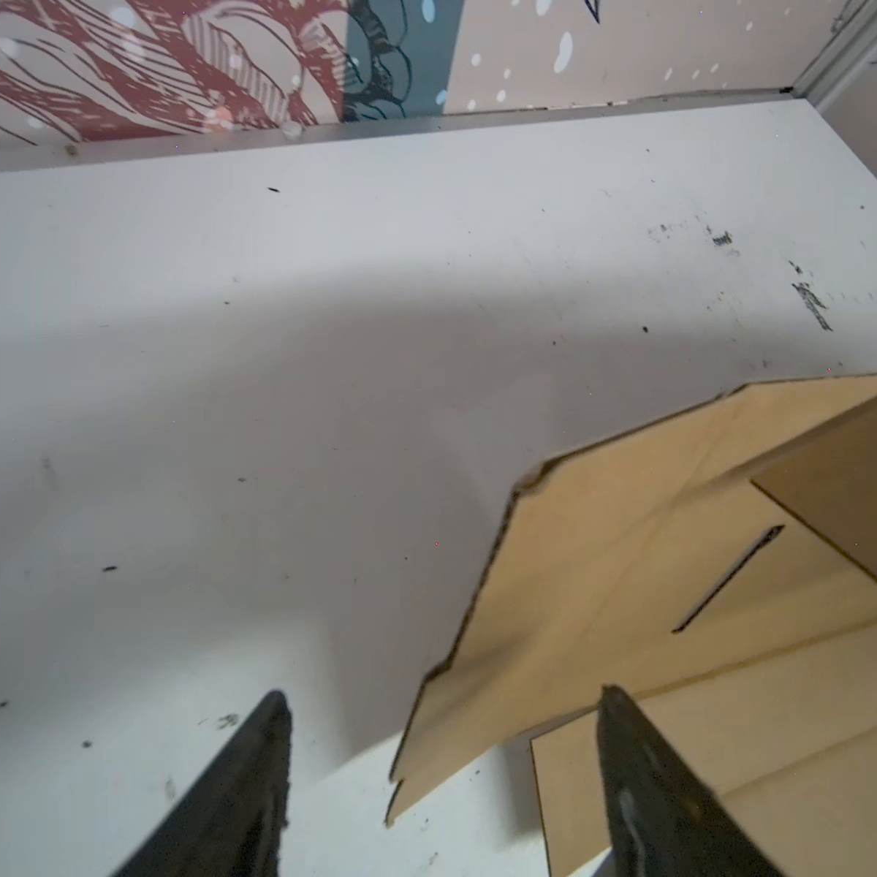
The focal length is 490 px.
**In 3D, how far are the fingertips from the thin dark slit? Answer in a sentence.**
The thin dark slit lies roughly 126 mm from the fingertips.

